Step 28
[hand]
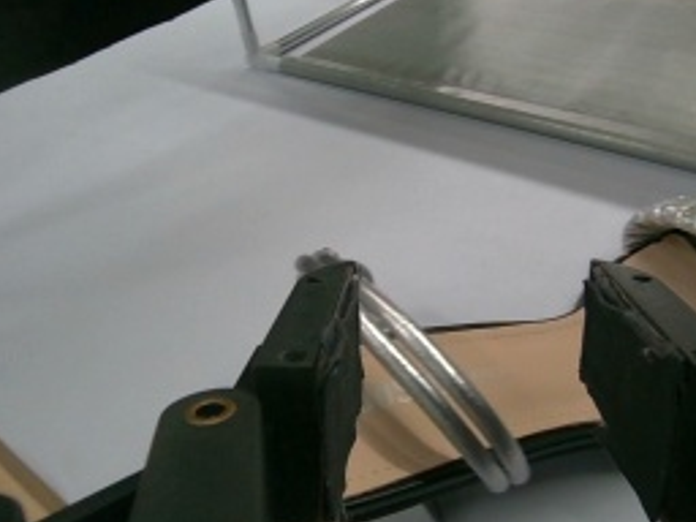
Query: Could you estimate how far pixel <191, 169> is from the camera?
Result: Approximately 36.8 centimetres.
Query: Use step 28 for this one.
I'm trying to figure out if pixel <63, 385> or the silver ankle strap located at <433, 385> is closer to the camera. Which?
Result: Should be the silver ankle strap located at <433, 385>.
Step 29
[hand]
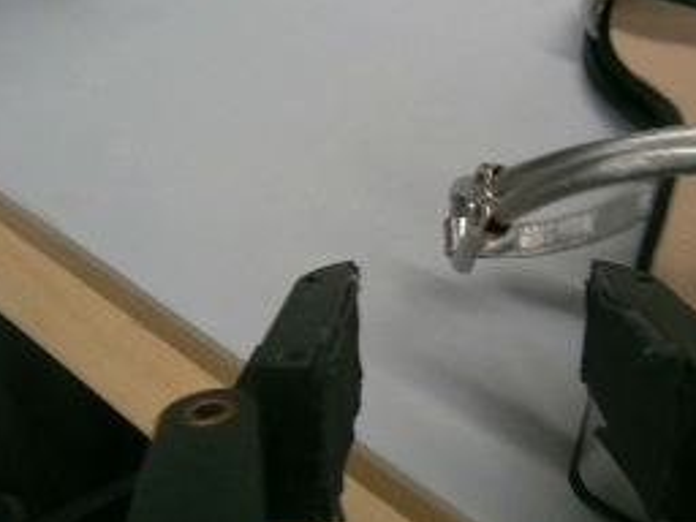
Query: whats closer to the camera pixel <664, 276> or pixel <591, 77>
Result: Pixel <664, 276>, I think.
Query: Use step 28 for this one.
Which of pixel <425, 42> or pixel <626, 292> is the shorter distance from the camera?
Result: Pixel <626, 292> is nearer.
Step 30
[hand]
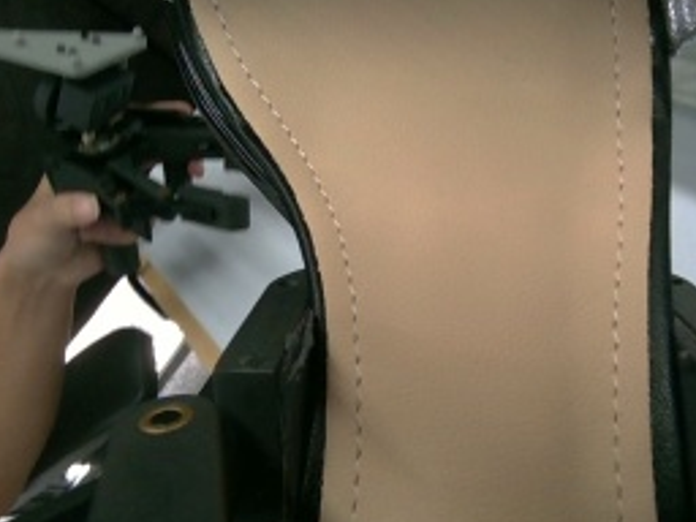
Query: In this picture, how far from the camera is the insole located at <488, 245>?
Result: Maybe 7.8 centimetres.
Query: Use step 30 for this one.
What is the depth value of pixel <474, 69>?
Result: Roughly 8.2 centimetres.
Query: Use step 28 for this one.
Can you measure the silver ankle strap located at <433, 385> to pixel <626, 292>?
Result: Approximately 5.7 centimetres.
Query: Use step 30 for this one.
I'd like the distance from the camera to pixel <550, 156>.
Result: That's 7.8 centimetres.
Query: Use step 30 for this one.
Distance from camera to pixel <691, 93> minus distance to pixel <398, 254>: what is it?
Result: The gap is 20.9 centimetres.
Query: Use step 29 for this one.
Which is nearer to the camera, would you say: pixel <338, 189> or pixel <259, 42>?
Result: That would be pixel <338, 189>.
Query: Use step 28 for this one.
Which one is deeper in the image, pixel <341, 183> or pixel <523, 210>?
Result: It's pixel <341, 183>.
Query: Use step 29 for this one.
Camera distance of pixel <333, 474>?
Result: Roughly 7.8 centimetres from the viewpoint.
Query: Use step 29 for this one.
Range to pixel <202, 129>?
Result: Pixel <202, 129> sits about 23.2 centimetres away.
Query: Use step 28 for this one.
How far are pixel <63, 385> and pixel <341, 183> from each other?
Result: Somewhere around 16.4 centimetres.
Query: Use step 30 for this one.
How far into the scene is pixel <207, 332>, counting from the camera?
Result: 46.3 centimetres, roughly.
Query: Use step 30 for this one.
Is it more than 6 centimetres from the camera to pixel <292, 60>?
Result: Yep.
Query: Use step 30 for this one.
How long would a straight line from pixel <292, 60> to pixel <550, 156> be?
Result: It comes to 3.9 centimetres.
